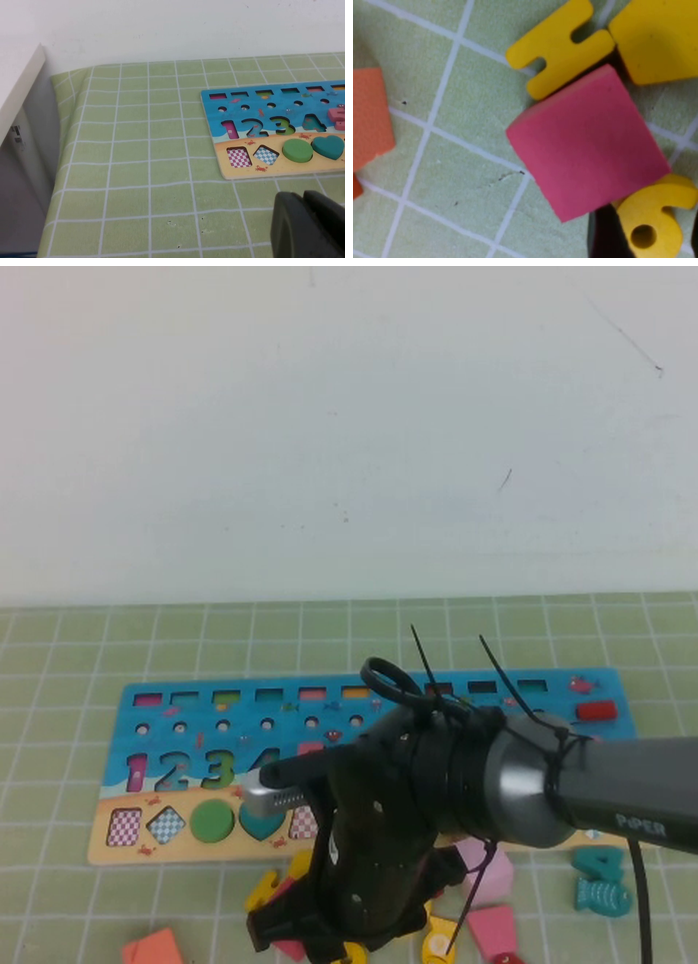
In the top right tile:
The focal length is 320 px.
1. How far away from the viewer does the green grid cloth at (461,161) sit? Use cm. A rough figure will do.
16cm
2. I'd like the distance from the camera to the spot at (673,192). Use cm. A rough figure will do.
13cm
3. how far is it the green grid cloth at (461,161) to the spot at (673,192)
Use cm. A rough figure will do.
10cm
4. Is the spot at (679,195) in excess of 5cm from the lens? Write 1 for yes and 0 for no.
1
